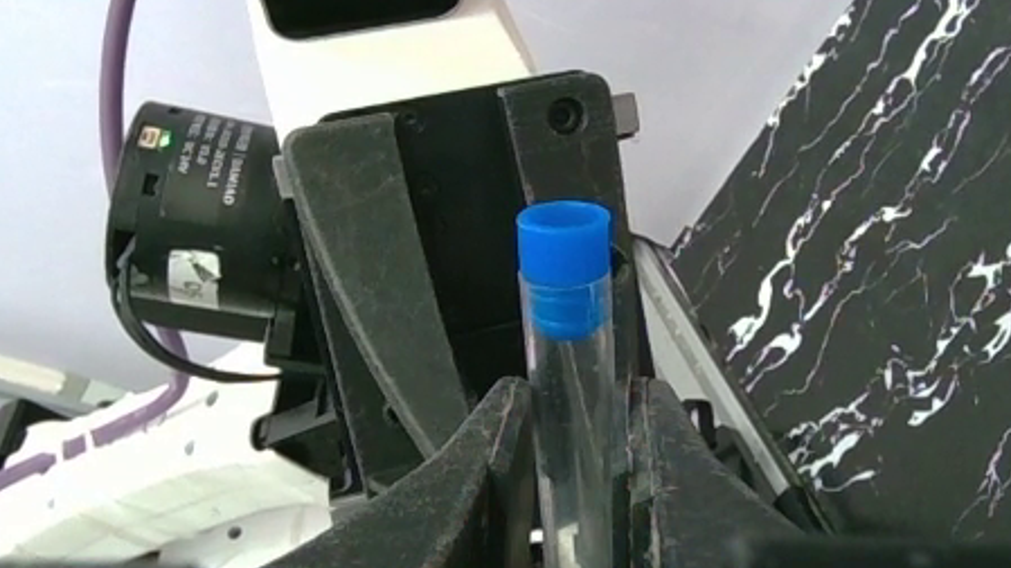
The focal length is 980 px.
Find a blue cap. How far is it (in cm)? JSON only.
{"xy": [561, 226], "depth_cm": 13.6}
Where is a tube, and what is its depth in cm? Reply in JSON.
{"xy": [579, 429], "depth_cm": 14.4}
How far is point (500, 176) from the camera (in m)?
0.199
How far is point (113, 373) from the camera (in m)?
0.708
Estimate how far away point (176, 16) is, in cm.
59.7
